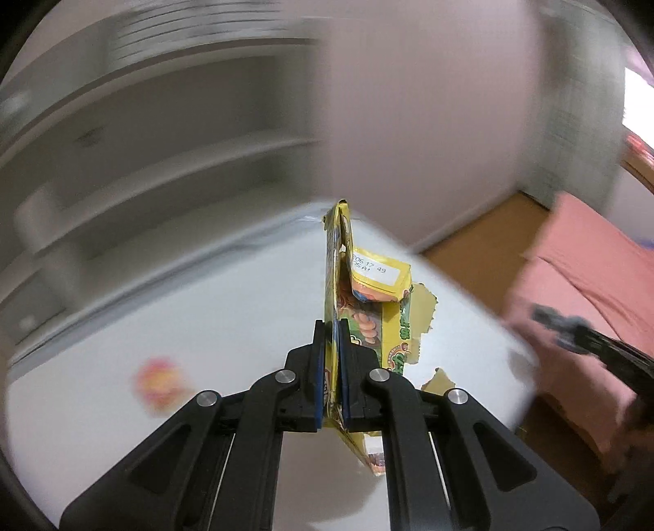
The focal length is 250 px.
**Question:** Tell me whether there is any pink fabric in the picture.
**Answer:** Yes, there is pink fabric on the right.

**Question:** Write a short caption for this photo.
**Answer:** Gripper holding a yellow packet above a white table

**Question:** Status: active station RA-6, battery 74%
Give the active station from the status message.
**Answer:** RA-6

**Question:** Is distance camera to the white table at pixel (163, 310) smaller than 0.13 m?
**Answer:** no

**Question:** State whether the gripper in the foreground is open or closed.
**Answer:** Closed on a packet

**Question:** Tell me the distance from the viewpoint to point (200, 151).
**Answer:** approximately 0.341 m

